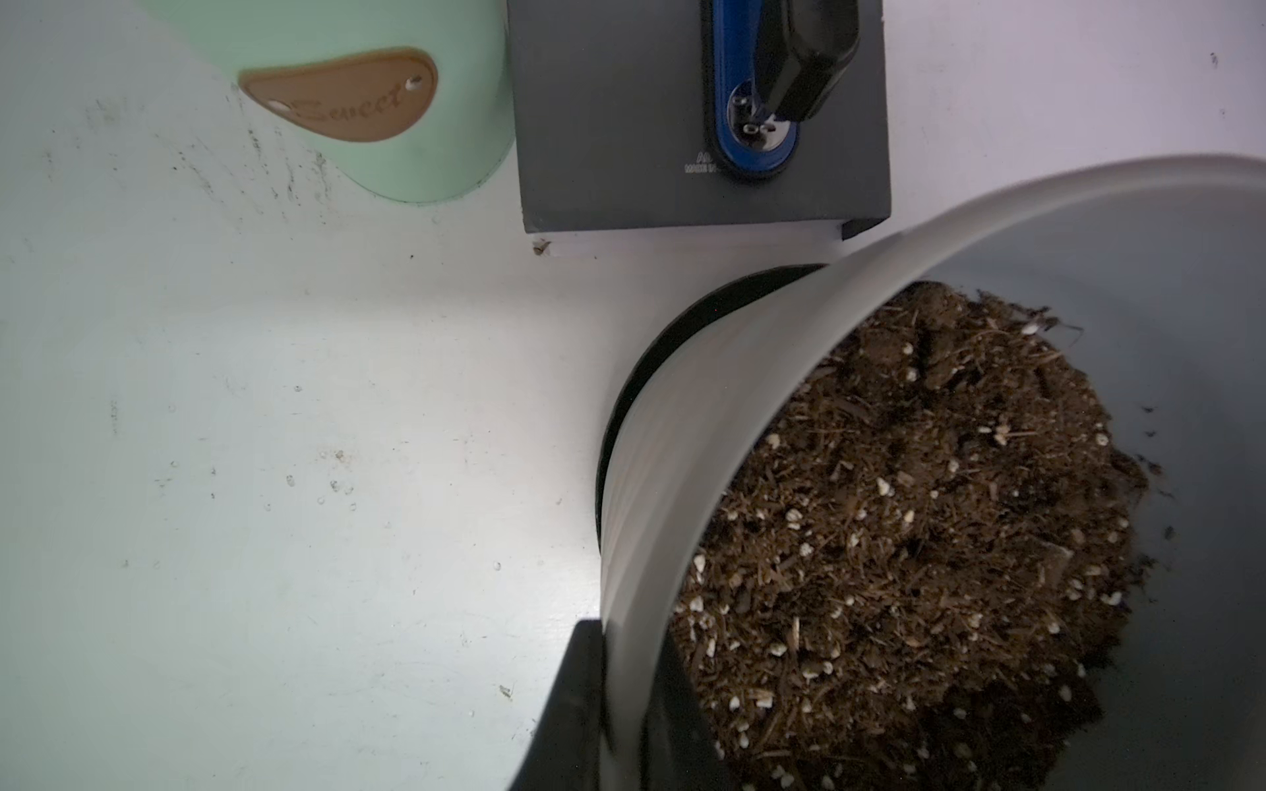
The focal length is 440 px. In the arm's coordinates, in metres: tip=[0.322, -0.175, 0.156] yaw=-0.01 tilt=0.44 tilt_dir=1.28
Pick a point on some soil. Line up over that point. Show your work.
Soil: at (903, 605)
Where the gripper would land: (626, 640)
Error right in the image ≈ 0.097 m
Error up in the image ≈ -0.018 m (measured parallel to the ground, though from here the point appears above the landing spot)
Image right, in the arm's axes = (cos(yaw), sin(yaw)) = (cos(-0.01), sin(-0.01)) = (1.000, -0.010)
Image up, in the arm's axes = (-sin(yaw), cos(yaw)) = (0.010, 1.000)
Move = error right × image right + error up × image up = 0.097 × (1.000, -0.010) + (-0.018) × (0.010, 1.000) = (0.097, -0.019) m
Target = tip + move = (0.322, -0.175) + (0.097, -0.019) = (0.419, -0.194) m
Distance to move = √(0.097² + (-0.019)²) = 0.099 m
Lined up to begin with (within 0.02 m)? 0.099 ≥ 0.02, so no
